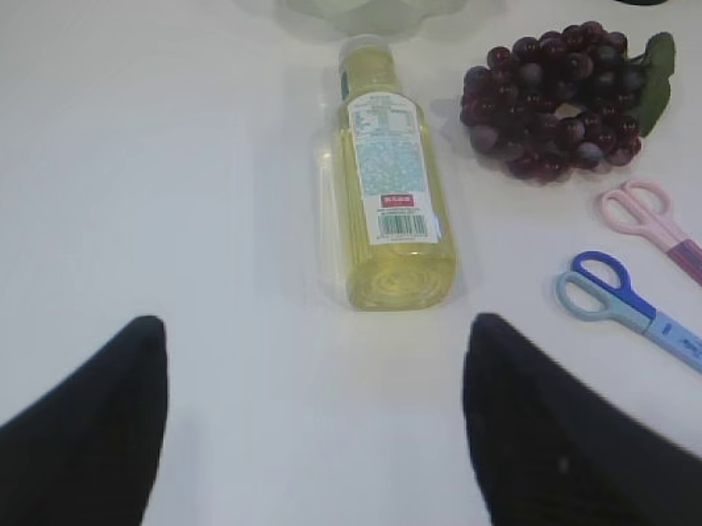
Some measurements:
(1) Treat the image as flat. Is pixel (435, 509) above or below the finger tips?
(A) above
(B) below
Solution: B
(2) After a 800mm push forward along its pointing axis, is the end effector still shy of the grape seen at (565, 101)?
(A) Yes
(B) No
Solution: B
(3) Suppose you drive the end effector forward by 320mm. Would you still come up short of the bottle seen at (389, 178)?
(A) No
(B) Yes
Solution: A
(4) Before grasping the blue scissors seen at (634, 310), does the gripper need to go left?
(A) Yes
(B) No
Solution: B
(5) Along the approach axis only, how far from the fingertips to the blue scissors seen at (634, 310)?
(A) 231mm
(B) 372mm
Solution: A
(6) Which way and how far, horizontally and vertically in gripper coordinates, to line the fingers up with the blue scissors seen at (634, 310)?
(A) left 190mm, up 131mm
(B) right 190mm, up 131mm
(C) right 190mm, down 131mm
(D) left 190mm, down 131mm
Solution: C
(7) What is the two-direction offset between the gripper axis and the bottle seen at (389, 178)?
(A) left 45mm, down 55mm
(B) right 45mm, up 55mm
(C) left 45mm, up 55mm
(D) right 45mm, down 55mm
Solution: D
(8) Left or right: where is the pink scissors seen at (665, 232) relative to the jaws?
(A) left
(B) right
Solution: B
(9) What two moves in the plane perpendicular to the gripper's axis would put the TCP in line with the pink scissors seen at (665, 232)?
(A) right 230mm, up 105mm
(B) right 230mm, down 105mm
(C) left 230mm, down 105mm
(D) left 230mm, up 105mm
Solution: B
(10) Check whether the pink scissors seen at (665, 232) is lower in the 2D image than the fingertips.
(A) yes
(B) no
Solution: B
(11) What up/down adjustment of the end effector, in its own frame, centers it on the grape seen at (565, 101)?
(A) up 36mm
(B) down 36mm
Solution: B
